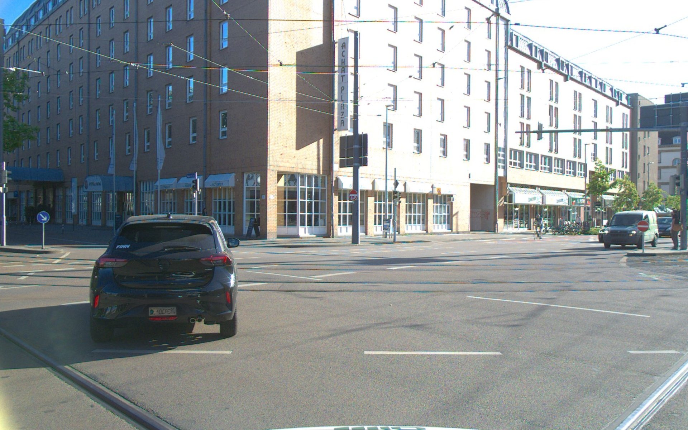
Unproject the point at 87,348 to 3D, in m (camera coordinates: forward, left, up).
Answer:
(6.56, 2.97, -1.48)

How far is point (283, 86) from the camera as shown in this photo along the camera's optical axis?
3452 cm

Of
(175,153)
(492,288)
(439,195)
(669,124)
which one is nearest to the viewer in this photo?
(492,288)

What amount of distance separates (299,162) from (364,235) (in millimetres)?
7657

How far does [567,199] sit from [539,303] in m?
62.6

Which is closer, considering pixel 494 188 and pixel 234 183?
pixel 234 183

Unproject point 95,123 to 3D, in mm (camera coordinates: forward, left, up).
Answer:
(54726, 24018, 7905)

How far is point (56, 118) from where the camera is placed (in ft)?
212

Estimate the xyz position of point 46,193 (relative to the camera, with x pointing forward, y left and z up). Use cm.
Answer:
(6746, 3537, 198)

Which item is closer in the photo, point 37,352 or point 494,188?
point 37,352

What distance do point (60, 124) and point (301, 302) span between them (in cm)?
6237

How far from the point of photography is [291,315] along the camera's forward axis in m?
8.86

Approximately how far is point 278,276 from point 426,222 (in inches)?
1321

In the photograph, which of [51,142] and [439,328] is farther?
[51,142]

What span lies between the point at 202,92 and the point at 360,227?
45.5ft

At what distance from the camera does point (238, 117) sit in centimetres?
3601

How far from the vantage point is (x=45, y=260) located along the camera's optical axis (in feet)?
64.0

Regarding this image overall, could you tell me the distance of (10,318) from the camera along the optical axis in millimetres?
8719

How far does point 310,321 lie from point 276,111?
88.6ft

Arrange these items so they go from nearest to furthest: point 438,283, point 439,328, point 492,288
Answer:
point 439,328 < point 492,288 < point 438,283

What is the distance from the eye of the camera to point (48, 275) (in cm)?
1484

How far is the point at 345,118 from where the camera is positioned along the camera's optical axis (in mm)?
37382

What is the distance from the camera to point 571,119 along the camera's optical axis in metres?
70.6
